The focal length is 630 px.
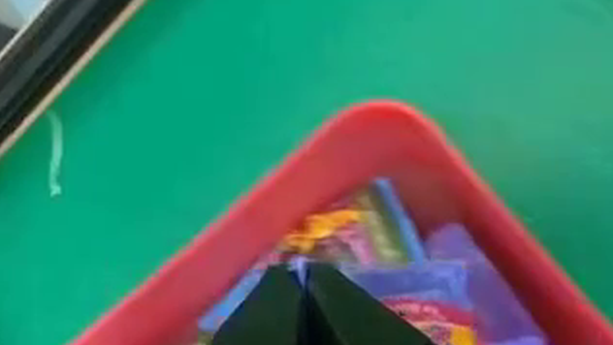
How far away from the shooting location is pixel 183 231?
0.27 metres

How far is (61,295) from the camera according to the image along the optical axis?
0.28 m

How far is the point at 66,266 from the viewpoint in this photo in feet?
0.92

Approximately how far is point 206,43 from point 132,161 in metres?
0.06

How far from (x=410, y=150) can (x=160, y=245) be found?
118 mm

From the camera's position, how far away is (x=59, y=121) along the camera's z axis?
0.29 m

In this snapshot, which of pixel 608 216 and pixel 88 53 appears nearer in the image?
pixel 608 216

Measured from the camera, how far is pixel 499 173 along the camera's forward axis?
237 millimetres

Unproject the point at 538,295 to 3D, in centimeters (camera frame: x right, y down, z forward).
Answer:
(7.1, 3.9, 20.7)

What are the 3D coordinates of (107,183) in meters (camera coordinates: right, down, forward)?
(-0.091, 0.005, 0.278)

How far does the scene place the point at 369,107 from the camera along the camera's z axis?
0.18m

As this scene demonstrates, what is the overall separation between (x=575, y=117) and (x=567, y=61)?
20 mm

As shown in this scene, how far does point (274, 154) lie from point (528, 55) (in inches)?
3.96

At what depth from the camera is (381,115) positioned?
0.608 ft

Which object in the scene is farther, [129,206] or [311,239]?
[129,206]

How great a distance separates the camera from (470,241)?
0.22 meters

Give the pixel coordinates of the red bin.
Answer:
(505, 243)

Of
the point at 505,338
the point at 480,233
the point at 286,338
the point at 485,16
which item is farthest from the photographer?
the point at 485,16
